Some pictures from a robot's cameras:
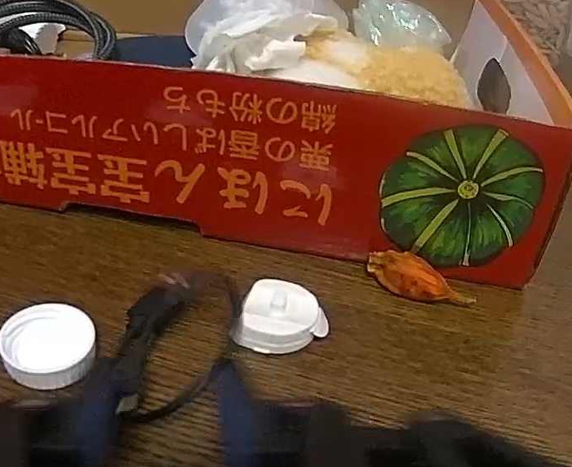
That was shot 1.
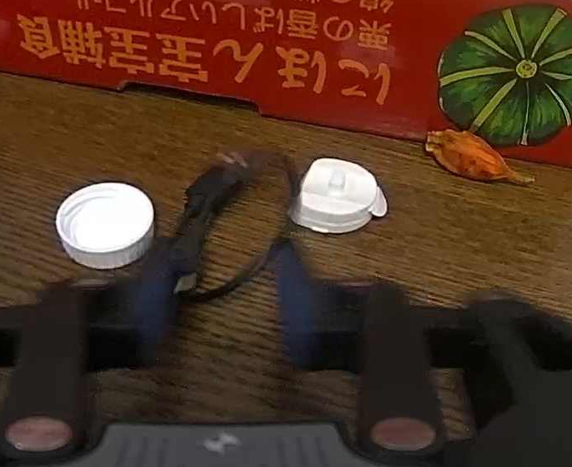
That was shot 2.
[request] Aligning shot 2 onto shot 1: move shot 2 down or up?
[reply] down
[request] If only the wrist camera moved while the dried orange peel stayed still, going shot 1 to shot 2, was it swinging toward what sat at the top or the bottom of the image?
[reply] the bottom
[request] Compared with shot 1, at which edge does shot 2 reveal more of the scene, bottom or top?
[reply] bottom
